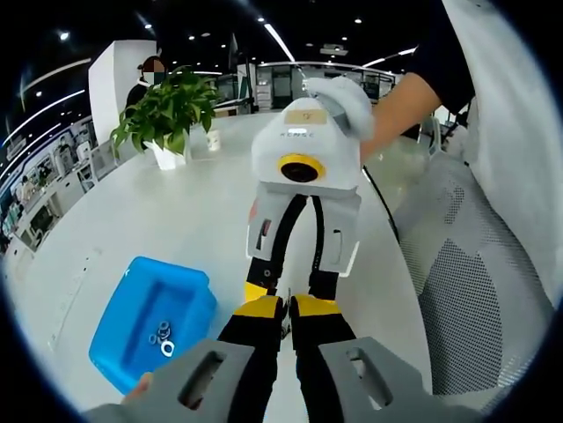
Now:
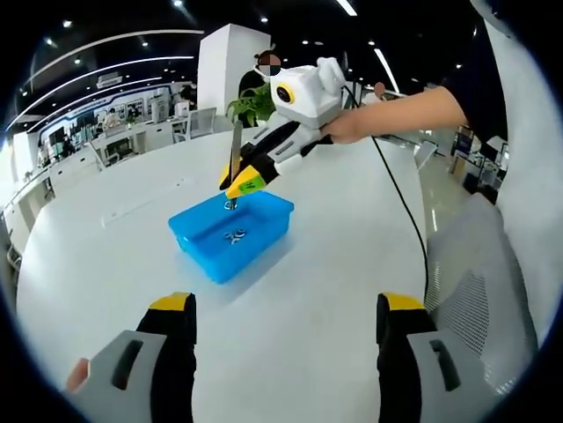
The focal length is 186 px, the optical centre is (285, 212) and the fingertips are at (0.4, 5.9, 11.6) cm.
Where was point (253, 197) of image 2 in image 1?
[156, 271]
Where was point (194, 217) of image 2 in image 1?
[111, 327]
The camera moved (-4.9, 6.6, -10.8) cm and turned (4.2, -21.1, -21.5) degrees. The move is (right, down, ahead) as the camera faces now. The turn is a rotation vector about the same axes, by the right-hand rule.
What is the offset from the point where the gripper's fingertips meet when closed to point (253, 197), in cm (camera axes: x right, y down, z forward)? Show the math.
In image 1: (156, 271)
Lens distortion: significant, but it mostly cancels in the depth
With the camera's turn undone = (156, 271) rotated by (-4.2, 21.1, 21.5) degrees = (225, 242)
Shift in y = 242 - 197 = 45 px
Pixels from centre = 242 - 212 = 30 px
Depth = (focal length × move down - pixels from centre × move ahead) / shift = (186 × 6.6 - 30 × (-10.8)) / 45 = (1227.6 - (-324)) / 45 = 1551.6 / 45 = 34.5 cm
Right of the camera = (x - centre x) × depth / focal length = (253 - 285) × 34.5 / 186 = -5.9 cm
Down from the camera = (y - centre y) × depth / focal length = (197 - 212) × 34.5 / 186 = -2.8 cm
From the fingertips = (right, down, depth) - fingertips = (-5.9, -2.8, 34.5) - (0.4, 5.9, 11.6) = (-6.3, -8.7, 22.9) cm
Would closing now pinch that exact spot? no
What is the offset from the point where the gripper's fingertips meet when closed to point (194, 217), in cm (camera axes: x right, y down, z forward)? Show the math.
In image 1: (111, 327)
Lens distortion: too large to triangulate
Depth by eye ≈ 27.5 cm
Right of the camera ≈ -14.6 cm
Down from the camera ≈ 0.8 cm
From the fingertips = (right, down, depth) - fingertips = (-14.6, 0.8, 27.5) - (0.4, 5.9, 11.6) = (-15.0, -5.1, 15.9) cm
Would closing now pinch that exact spot? no
